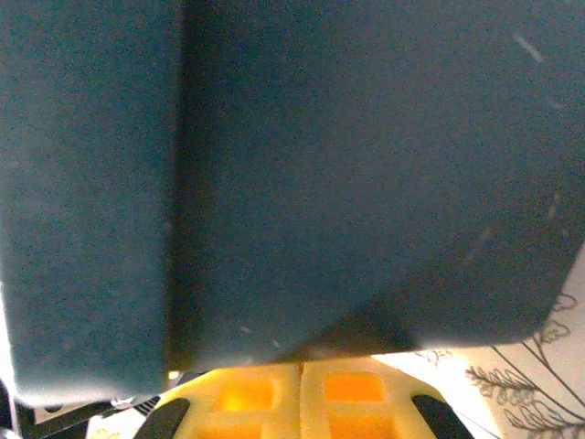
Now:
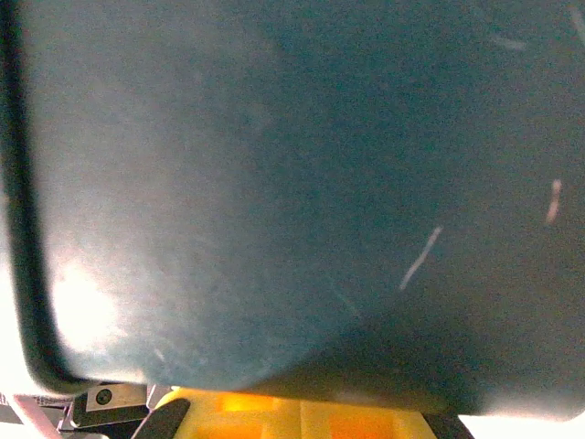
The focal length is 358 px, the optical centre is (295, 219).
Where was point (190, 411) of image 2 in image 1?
on the gripper
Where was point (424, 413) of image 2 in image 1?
on the gripper
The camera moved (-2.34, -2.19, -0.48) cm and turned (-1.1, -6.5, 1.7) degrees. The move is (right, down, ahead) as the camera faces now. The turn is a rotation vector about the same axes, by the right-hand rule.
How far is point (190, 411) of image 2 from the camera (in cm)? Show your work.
In image 1: it moves with the camera, so can't triangulate
Depth by eye ≈ 6.0 cm
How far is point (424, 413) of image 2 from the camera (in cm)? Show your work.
In image 1: it moves with the camera, so can't triangulate
Depth by eye ≈ 5.8 cm
